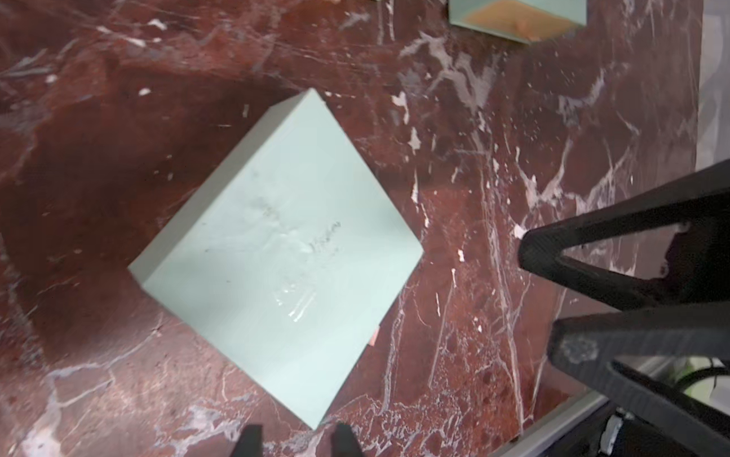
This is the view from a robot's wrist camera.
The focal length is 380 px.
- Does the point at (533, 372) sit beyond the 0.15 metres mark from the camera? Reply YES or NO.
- YES
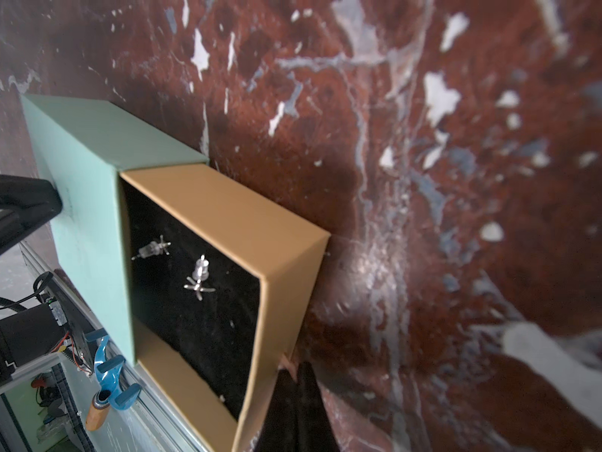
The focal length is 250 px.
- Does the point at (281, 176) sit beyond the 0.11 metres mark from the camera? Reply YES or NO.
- NO
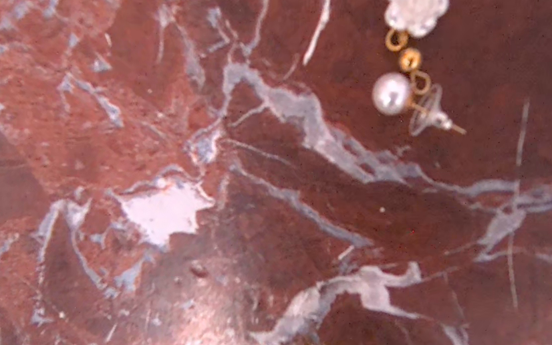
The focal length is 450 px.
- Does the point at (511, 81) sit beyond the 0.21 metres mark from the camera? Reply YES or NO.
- NO
